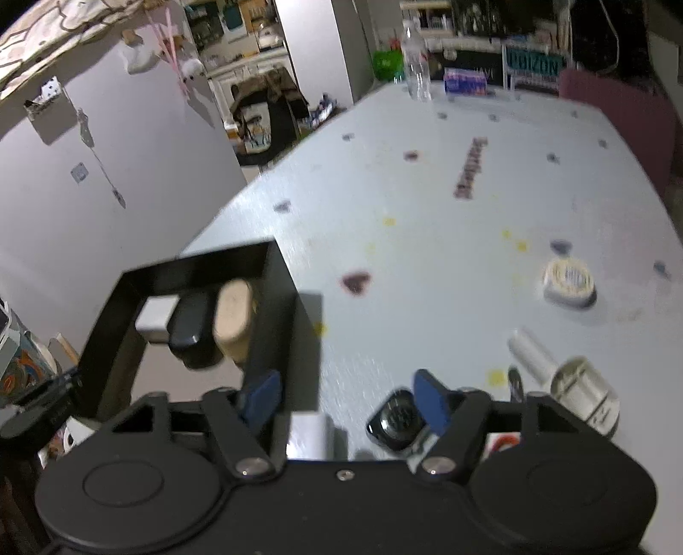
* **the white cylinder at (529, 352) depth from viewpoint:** 207 millimetres
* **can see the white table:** yes
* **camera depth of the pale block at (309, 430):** 186 millimetres
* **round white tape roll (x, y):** (568, 281)
